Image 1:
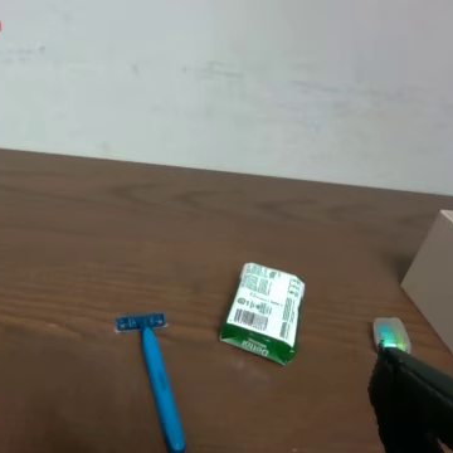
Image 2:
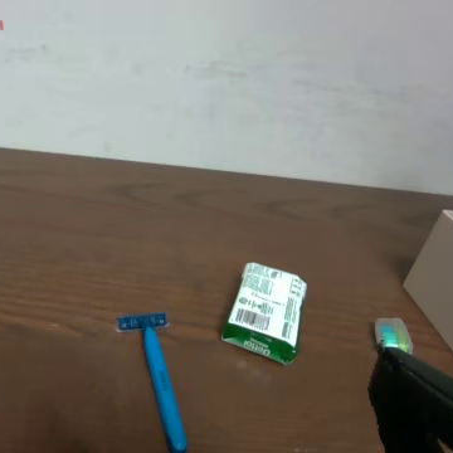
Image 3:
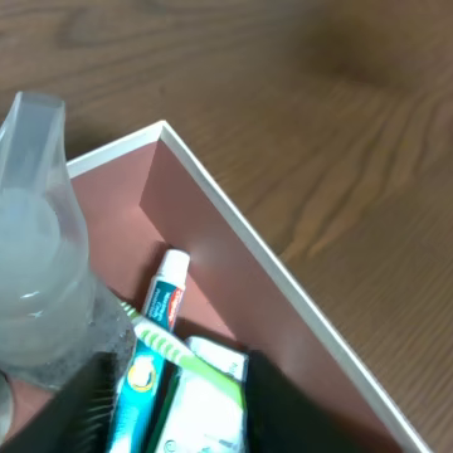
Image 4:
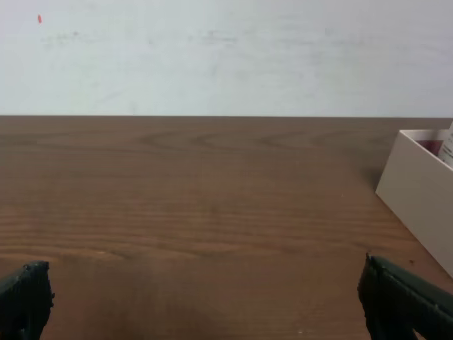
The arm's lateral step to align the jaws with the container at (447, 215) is 0.24m right.
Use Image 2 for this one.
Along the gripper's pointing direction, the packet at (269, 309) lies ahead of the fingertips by 0.20m.
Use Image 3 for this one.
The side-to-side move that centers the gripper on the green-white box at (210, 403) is 0.02m right.
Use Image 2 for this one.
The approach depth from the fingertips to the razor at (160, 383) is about 0.13m.
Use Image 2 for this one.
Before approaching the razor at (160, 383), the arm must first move 0.01m left and 0.14m down.
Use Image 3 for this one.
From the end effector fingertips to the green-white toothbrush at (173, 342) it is 0.13m.
